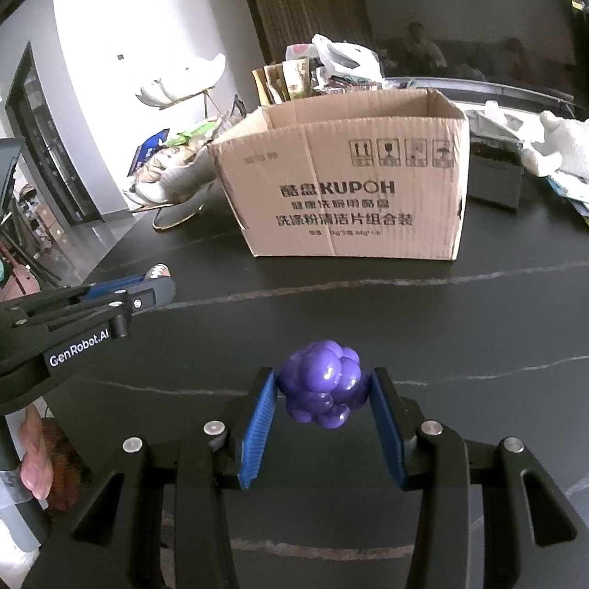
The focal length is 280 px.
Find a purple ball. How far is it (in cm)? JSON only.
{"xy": [321, 365], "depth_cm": 9.8}
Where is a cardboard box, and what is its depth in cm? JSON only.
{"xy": [367, 172], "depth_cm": 21.5}
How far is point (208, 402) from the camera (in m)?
0.22
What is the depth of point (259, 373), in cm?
11.1
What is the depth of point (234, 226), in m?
0.41
